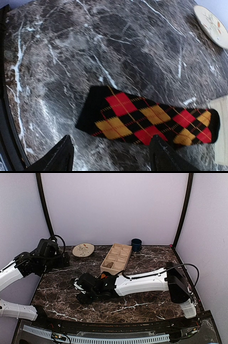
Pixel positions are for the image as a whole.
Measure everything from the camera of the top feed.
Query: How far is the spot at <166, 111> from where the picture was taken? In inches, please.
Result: 7.6 inches.
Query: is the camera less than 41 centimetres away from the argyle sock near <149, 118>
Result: Yes.
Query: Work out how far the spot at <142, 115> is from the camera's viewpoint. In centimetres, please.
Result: 18.7 centimetres.
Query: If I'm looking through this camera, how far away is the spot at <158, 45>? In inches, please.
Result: 9.4 inches.
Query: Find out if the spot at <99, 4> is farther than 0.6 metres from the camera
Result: No.
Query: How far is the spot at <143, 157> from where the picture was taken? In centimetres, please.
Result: 17.2 centimetres.
